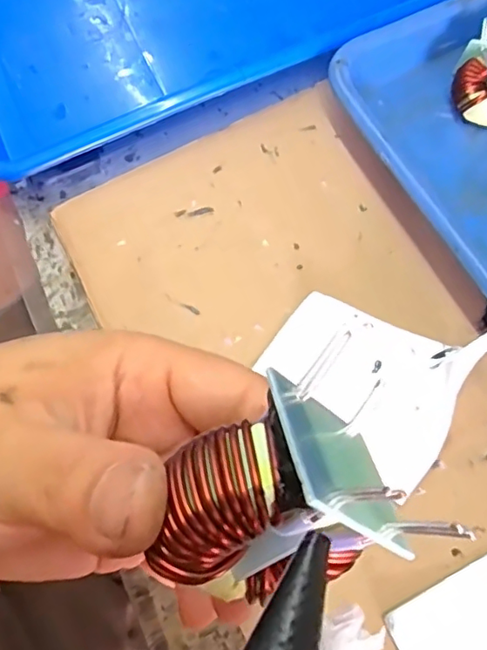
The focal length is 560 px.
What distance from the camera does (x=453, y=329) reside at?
294mm

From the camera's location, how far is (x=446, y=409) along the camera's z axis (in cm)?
27.5

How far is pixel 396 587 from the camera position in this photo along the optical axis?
262 mm

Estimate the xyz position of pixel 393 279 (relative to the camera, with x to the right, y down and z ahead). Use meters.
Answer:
(0.081, -0.025, 0.304)

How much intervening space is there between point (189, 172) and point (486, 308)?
0.591 feet

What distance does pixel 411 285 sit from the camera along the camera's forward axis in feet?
0.993

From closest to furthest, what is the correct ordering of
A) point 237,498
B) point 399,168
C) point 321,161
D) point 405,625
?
point 237,498, point 405,625, point 399,168, point 321,161

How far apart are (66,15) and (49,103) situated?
0.236 feet

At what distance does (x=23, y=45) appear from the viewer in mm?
360

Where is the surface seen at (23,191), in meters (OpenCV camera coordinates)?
(-0.133, -0.081, 0.336)

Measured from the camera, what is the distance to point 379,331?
11.37 inches

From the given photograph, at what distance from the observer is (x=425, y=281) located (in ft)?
0.992

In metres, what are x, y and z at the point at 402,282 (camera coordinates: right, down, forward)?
(0.086, -0.023, 0.303)

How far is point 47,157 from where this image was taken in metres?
0.307

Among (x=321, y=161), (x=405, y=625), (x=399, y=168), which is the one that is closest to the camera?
(x=405, y=625)

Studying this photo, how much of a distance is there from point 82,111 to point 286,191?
14.0cm

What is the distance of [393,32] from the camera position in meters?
0.322

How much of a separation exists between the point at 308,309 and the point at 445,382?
7.6cm

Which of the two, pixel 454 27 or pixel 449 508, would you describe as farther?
pixel 454 27

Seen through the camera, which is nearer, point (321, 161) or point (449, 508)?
point (449, 508)

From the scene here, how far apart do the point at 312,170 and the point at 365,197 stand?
0.035 metres

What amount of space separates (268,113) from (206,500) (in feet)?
0.934

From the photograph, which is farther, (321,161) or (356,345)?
(321,161)
